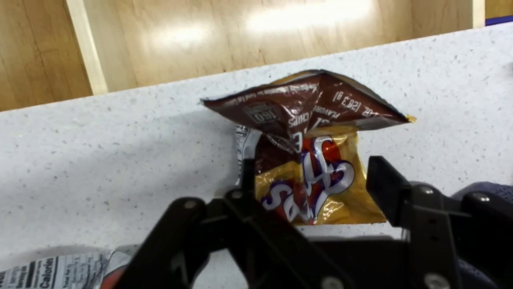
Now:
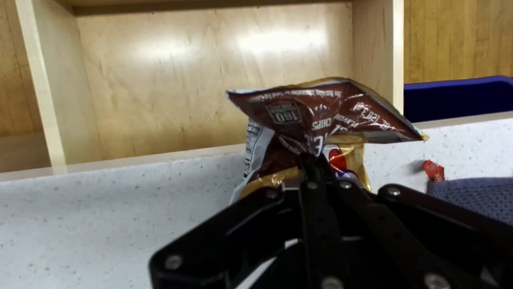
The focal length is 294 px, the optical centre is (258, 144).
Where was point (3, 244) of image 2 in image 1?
[56, 175]
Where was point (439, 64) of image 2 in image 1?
hidden
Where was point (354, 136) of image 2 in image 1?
moved
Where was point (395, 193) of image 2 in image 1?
on the gripper
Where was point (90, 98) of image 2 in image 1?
[123, 42]
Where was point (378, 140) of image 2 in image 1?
moved
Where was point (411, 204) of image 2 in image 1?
on the gripper
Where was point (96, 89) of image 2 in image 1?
[129, 32]
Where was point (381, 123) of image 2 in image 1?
moved
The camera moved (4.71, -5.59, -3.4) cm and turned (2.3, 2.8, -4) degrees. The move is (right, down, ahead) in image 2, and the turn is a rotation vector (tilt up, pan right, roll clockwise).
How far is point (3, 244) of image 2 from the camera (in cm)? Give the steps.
Same point in image 1: (56, 175)
Lens distortion: small
Without the rotation = (56, 175) rotated by (-2.3, -2.8, 4) degrees = (31, 173)
Parallax in y = 173 − 244 = -71 px
Pixels from centre = 173 − 144 = 29 px
Depth = (focal length × move down − pixels from centre × move ahead) / parallax = (294 × (-5.59) − 29 × (-3.4)) / (-71) = (-1643.46 − (-98.6)) / (-71) = -1544.86 / (-71) = 21.8 cm
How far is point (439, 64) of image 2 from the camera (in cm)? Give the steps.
Same point in image 1: hidden, so can't triangulate
Depth by eye ≈ 109.8 cm
